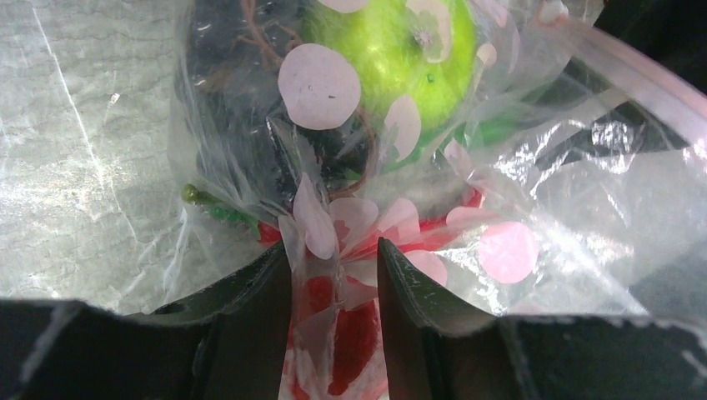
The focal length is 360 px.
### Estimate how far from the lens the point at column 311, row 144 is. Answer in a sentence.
From where the picture was taken, the point at column 311, row 144 is about 135mm away.

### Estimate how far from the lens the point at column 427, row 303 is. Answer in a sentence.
From where the picture was taken, the point at column 427, row 303 is about 81mm away.

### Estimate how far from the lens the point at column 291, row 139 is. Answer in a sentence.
From where the picture was taken, the point at column 291, row 139 is about 134mm away.

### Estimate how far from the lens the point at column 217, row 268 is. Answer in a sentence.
From where the picture was taken, the point at column 217, row 268 is about 166mm away.

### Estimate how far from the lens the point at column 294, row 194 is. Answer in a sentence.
From where the picture was taken, the point at column 294, row 194 is about 136mm away.

